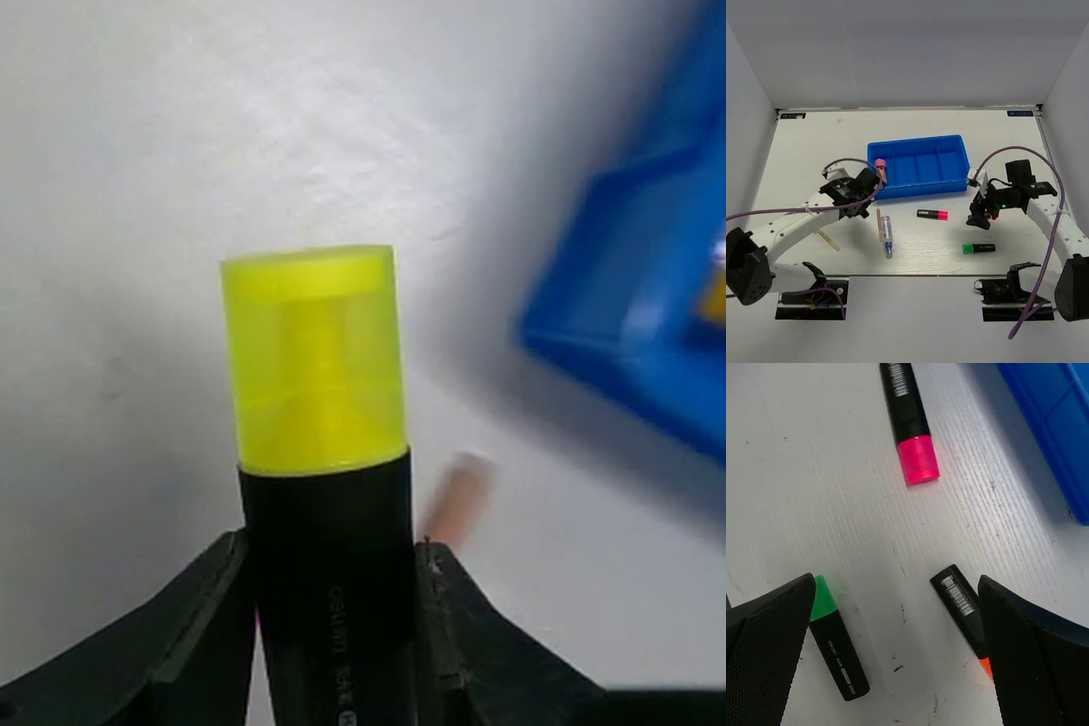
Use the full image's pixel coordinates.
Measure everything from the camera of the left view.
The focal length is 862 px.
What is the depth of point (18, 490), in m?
0.241
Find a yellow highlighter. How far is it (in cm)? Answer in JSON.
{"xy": [320, 366], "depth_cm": 12.3}
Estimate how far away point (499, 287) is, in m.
0.255
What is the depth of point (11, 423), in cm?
23.7
